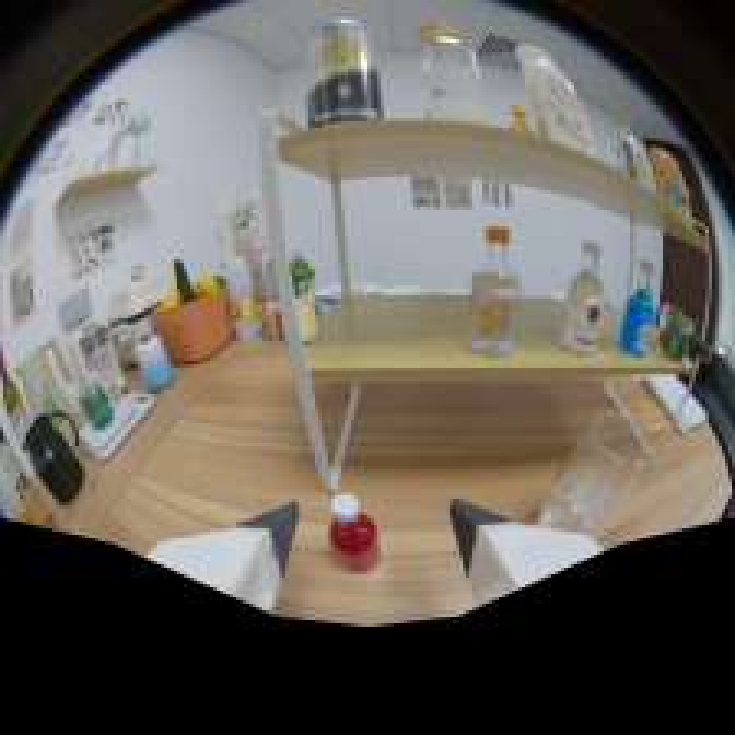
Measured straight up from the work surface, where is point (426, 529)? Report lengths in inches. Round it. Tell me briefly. It's 0 in up.
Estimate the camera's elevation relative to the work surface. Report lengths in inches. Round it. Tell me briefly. The camera is at 10 in.
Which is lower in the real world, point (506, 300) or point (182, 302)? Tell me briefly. Point (182, 302) is lower.
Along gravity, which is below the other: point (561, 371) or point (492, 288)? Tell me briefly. Point (561, 371) is lower.
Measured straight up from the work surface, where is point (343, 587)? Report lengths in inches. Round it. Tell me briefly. Its height is 0 in.
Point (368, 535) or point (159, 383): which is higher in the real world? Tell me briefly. Point (368, 535) is higher.
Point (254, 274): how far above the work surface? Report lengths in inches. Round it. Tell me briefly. Its height is 7 in.
